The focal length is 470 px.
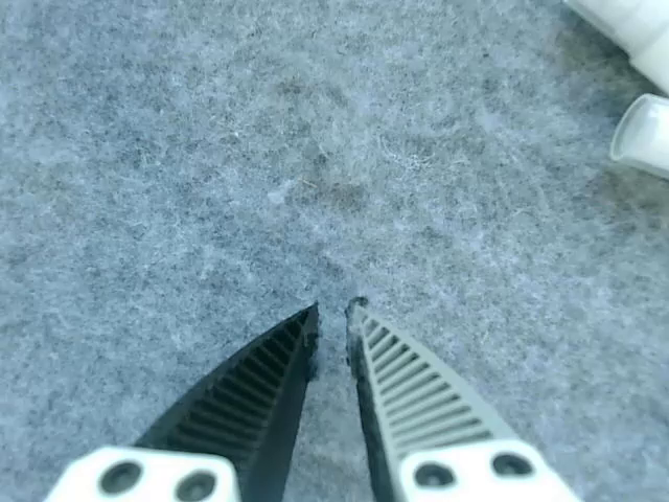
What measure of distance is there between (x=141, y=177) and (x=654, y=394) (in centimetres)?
15.5

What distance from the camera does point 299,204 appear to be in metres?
0.136

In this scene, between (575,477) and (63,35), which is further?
(63,35)

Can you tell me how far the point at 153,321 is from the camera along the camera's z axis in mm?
139

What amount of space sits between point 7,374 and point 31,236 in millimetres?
43

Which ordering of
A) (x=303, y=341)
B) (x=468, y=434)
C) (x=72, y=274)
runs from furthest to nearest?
1. (x=72, y=274)
2. (x=303, y=341)
3. (x=468, y=434)

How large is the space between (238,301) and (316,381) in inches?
1.25

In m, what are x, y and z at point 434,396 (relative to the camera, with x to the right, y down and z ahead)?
(0.020, 0.029, 0.093)

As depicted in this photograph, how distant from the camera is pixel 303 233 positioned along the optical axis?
0.444ft

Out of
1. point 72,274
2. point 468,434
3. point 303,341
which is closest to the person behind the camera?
point 468,434

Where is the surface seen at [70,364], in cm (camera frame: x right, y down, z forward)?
(-7.9, 3.4, 14.2)

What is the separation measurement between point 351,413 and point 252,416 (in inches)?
1.78

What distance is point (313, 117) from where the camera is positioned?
137mm

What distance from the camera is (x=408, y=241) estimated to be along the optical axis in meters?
0.132

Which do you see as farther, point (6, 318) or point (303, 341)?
point (6, 318)

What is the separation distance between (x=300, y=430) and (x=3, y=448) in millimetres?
91

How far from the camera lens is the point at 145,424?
0.455 ft

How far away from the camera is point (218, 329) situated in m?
0.137

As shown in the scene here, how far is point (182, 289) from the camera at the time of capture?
0.455 ft

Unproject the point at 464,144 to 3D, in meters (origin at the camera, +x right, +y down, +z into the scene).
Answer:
(0.037, -0.030, 0.133)

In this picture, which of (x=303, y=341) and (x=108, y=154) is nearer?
(x=303, y=341)

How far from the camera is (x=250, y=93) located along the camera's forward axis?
5.49 inches

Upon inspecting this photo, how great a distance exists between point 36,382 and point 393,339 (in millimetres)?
110
